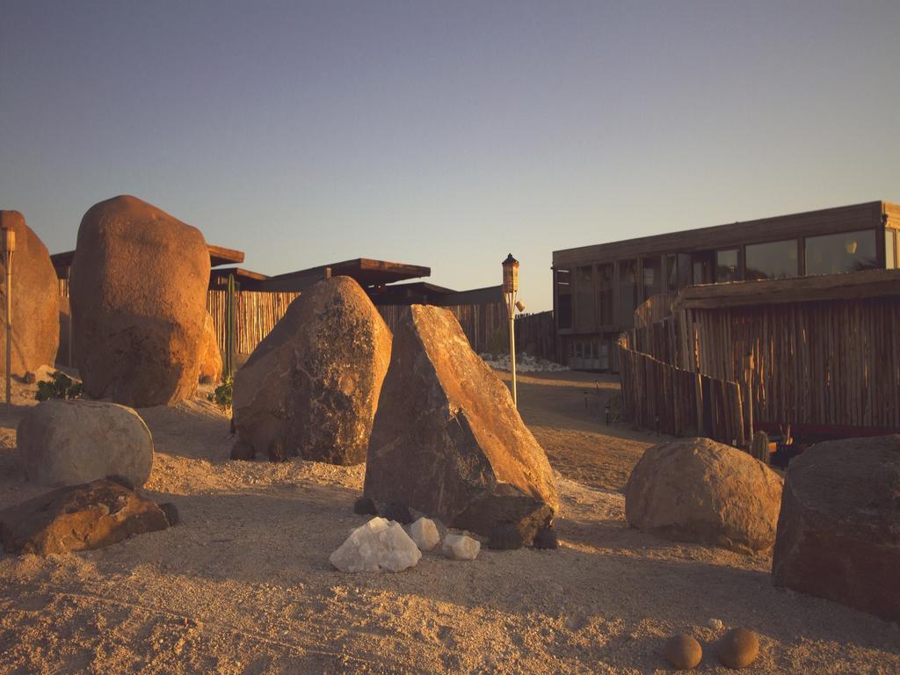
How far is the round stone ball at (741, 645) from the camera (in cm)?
320.5
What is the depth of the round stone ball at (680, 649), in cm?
316.0
